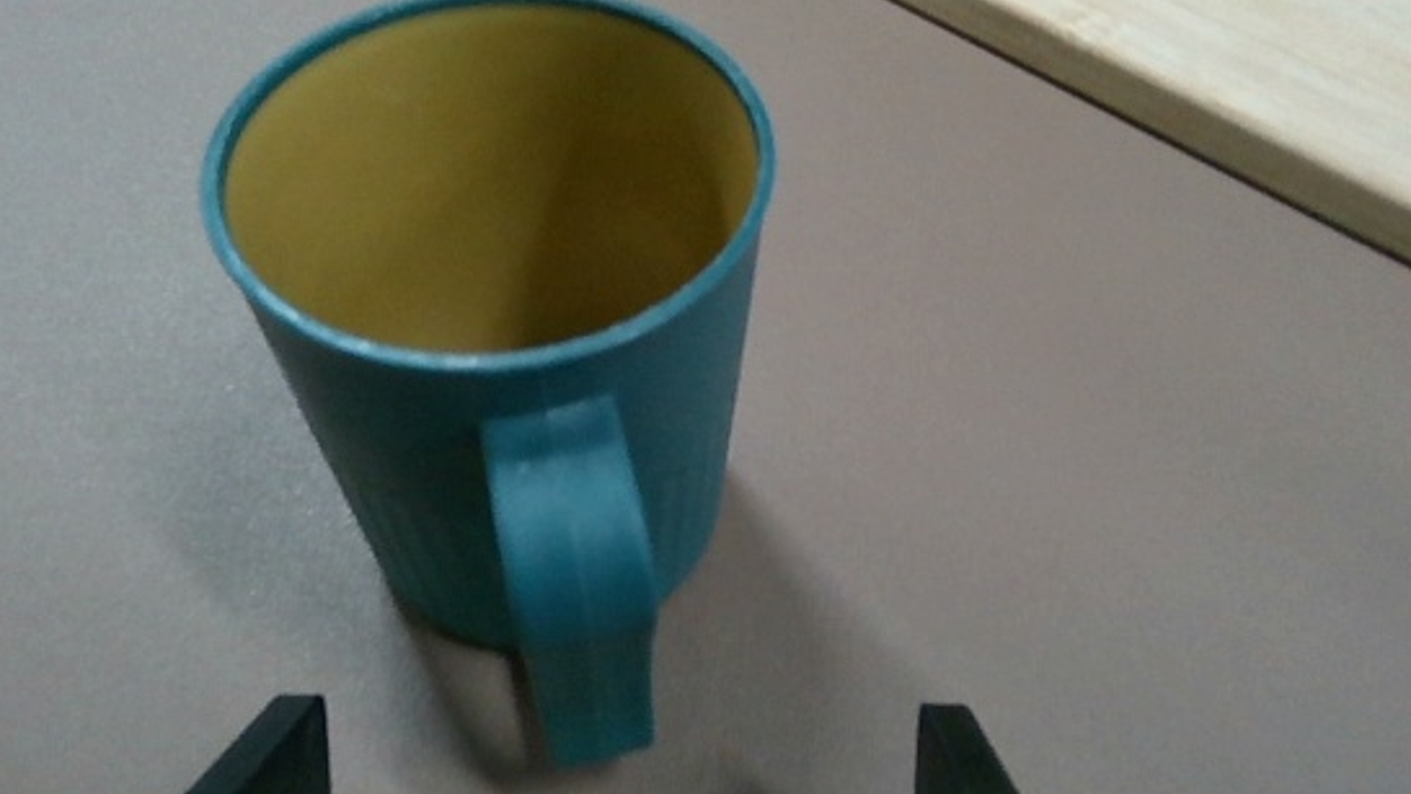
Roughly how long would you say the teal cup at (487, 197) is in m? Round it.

0.12 m

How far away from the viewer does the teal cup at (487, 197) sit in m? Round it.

0.20 m

